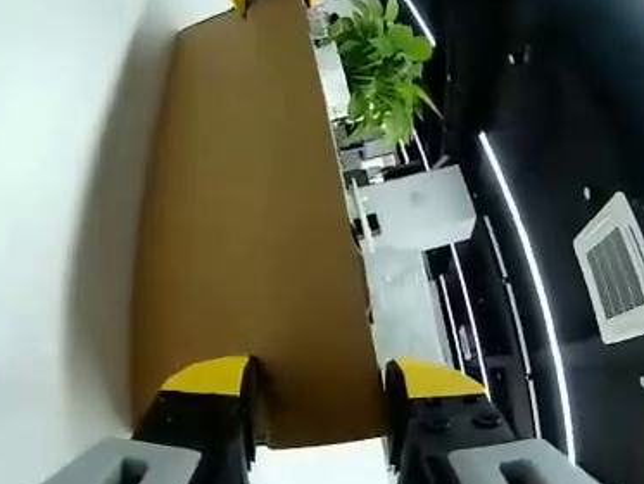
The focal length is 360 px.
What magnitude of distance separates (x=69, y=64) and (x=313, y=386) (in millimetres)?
187

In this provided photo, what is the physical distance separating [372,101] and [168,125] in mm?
676

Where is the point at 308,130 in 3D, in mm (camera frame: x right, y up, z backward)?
(-6, 49, -156)

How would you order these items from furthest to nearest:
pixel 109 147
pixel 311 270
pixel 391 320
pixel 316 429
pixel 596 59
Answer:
pixel 596 59
pixel 391 320
pixel 109 147
pixel 311 270
pixel 316 429

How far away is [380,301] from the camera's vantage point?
118.5 cm

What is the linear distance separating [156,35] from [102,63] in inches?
3.32

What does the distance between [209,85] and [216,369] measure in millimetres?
166

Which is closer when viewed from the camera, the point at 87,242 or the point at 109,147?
the point at 87,242

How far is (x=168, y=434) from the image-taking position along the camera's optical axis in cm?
6.8

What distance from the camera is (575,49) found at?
77.06 inches

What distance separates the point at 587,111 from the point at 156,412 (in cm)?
308.4

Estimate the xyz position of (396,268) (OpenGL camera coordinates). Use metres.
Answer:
(0.255, -0.095, -1.234)

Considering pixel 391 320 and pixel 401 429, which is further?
pixel 391 320

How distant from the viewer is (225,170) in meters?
0.16

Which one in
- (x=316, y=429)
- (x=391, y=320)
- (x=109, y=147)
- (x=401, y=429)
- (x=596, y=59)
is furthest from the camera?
(x=596, y=59)

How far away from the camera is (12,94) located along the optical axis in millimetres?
101

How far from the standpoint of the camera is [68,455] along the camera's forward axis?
0.317 ft

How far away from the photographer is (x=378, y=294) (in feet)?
3.92

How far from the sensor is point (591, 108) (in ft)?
6.77

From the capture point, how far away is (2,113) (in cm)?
9.6

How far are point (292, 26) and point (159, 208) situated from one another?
5.60 inches

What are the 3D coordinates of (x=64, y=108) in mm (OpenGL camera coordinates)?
(-124, 60, -133)

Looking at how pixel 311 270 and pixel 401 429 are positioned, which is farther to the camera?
pixel 311 270
